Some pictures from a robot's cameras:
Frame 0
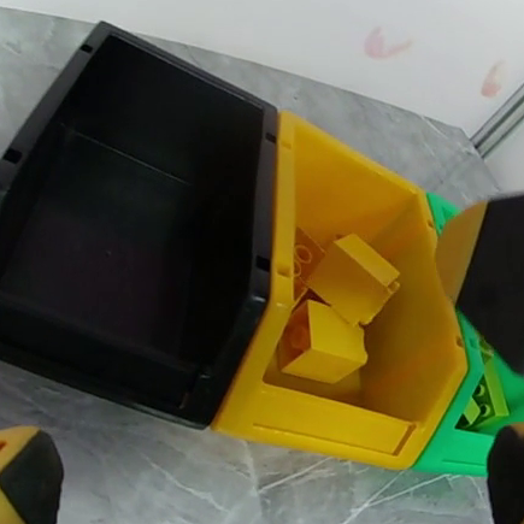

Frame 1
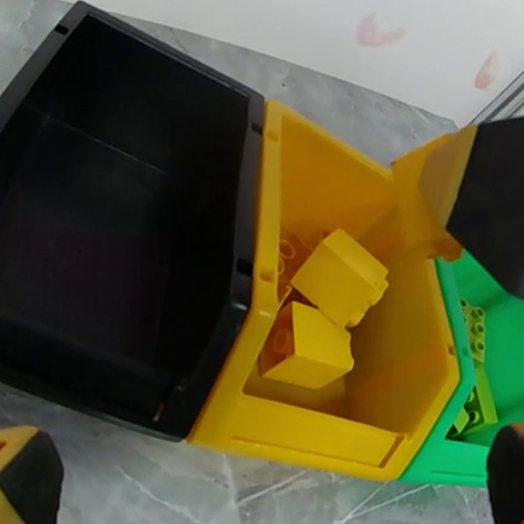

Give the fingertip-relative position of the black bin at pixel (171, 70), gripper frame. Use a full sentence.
I can touch the black bin at pixel (171, 70) with my fingertips by moving 5.7 centimetres to the left, 3.1 centimetres up and 20.8 centimetres forward.
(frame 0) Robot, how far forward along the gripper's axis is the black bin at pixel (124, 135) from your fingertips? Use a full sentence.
The remaining forward travel before the fingers are even with the black bin at pixel (124, 135) is 23.7 centimetres.
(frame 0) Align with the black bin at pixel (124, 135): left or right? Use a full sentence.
To line up with the black bin at pixel (124, 135), the gripper must shift left.
